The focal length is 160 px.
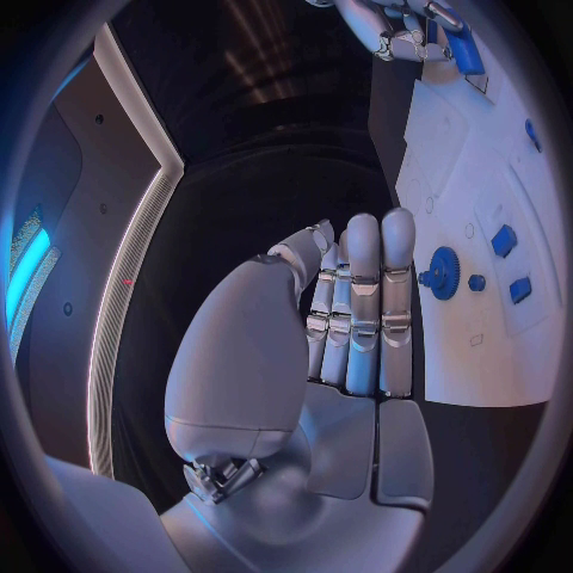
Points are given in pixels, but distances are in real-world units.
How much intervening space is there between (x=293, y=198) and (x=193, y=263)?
568mm

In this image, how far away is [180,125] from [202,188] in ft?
2.886

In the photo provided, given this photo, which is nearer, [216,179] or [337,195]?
[337,195]

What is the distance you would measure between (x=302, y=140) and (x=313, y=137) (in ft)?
0.231

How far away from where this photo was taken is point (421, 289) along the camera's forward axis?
23.7 cm

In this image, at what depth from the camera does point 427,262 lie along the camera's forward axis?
0.207 m

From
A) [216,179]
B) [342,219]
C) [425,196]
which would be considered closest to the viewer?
[425,196]

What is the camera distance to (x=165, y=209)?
1.203 meters

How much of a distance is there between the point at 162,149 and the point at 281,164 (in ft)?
4.920

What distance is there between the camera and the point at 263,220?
0.705 metres

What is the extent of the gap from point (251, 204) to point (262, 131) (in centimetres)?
76.8

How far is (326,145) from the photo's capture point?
79.4 cm

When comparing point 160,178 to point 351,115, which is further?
point 160,178

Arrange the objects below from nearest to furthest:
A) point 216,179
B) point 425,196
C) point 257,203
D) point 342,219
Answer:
point 425,196, point 342,219, point 257,203, point 216,179

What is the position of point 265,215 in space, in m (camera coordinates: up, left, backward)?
(0.262, 0.105, -0.711)

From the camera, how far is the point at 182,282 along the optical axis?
29.52 inches

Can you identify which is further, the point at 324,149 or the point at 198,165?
the point at 198,165

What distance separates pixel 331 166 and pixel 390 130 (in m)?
0.435

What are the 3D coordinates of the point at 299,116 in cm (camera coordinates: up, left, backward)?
(102.5, -7.9, -95.8)

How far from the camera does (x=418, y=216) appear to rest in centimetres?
23.4

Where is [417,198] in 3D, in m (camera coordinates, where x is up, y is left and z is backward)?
(0.134, -0.245, -0.232)

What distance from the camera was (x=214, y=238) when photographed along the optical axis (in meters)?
0.775

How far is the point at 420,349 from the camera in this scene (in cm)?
23.3
